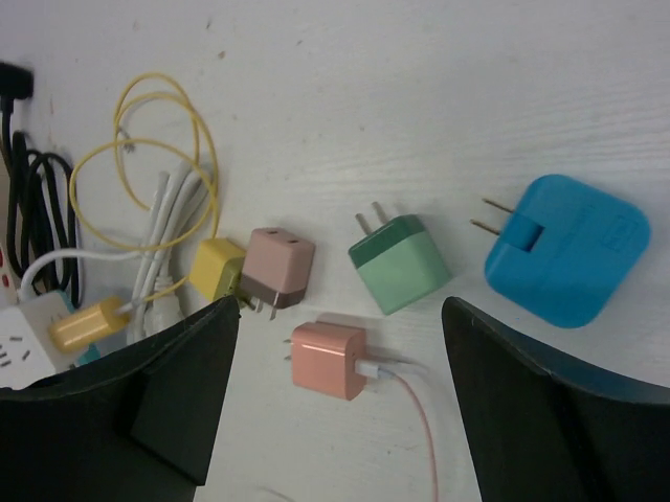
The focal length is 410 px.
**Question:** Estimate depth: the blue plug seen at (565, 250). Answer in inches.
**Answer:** About 7.4 inches

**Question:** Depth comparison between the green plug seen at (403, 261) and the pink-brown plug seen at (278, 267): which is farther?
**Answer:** The pink-brown plug

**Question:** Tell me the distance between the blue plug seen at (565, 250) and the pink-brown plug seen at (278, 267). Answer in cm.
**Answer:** About 16.4 centimetres

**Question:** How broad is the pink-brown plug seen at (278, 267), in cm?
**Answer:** About 4.5 centimetres

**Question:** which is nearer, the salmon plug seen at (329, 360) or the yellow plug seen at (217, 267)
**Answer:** The salmon plug

